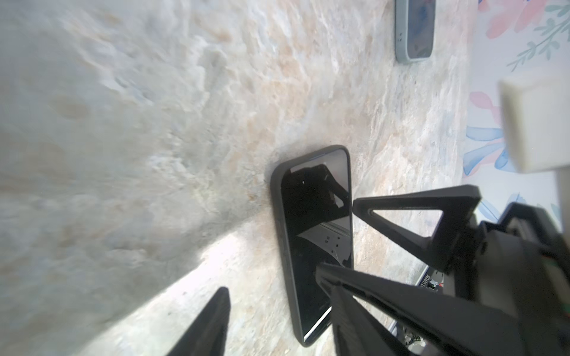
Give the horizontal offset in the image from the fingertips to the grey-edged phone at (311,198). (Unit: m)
0.025 metres right.
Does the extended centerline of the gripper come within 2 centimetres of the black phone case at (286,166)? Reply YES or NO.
NO.
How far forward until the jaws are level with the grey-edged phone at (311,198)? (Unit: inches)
2.5 inches.
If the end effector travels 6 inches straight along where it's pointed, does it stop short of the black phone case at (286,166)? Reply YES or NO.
NO.
